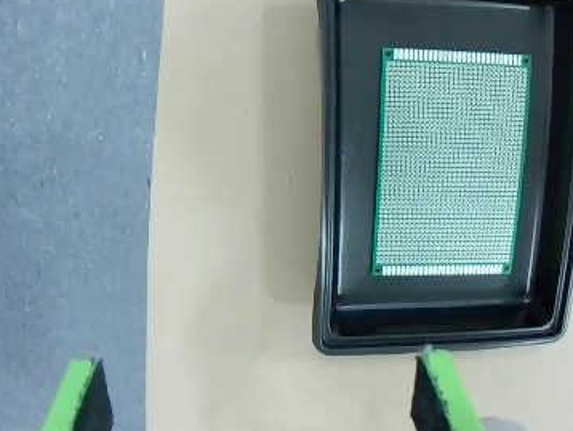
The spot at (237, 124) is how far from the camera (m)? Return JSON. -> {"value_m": 0.284}
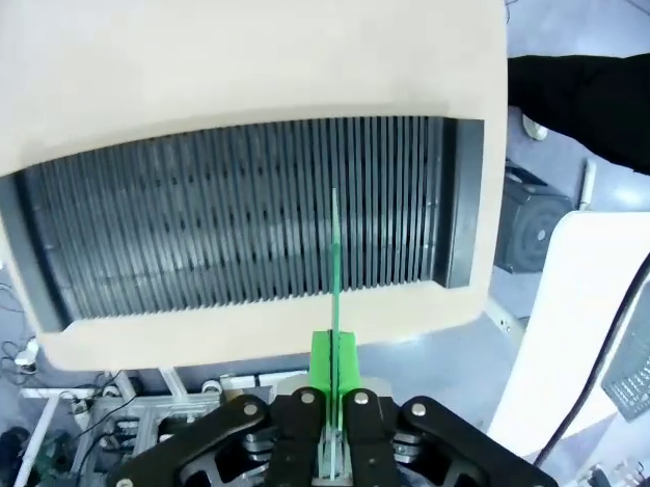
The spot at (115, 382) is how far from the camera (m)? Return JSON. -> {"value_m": 1.403}
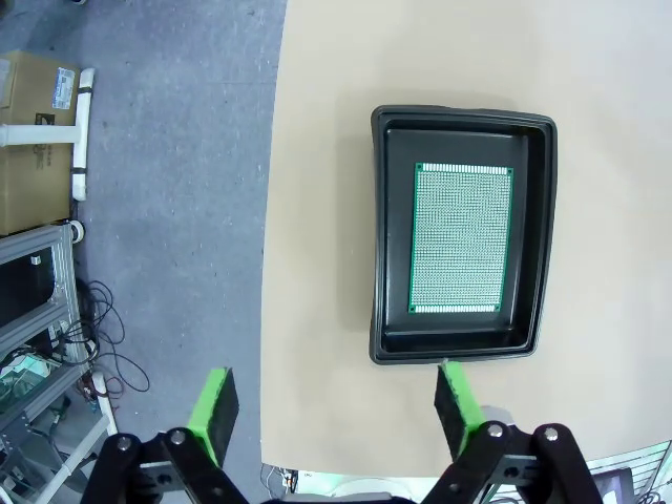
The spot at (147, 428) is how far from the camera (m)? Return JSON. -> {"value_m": 1.457}
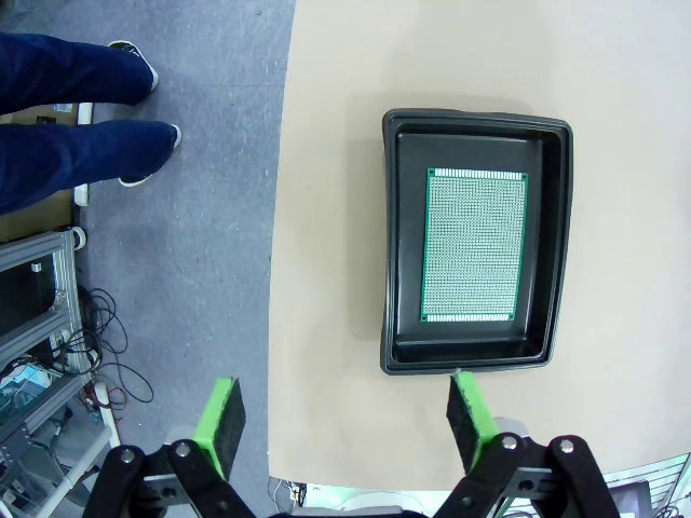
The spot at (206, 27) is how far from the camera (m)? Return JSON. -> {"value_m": 1.033}
